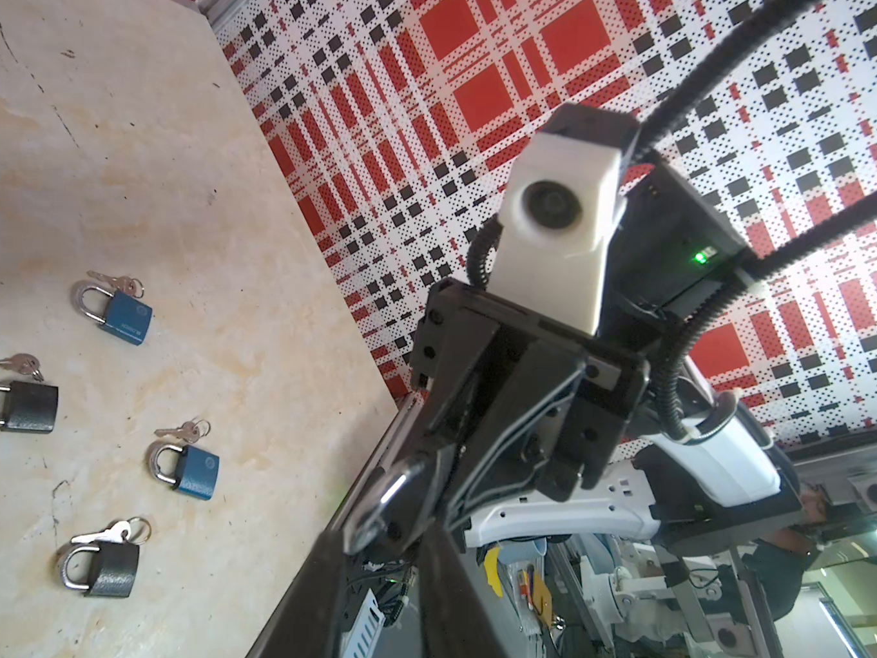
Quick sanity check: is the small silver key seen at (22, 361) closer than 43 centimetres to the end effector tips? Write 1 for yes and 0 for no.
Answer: 1
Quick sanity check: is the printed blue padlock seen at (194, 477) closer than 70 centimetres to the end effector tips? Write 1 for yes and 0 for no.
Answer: 1
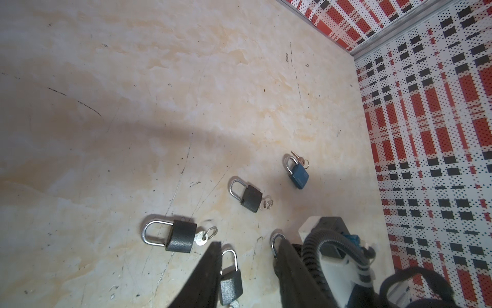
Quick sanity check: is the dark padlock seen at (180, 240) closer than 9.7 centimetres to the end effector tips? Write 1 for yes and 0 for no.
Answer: 0
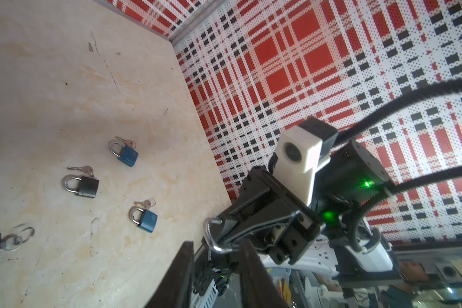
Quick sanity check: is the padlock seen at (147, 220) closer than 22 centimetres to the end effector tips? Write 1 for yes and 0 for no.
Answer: 0
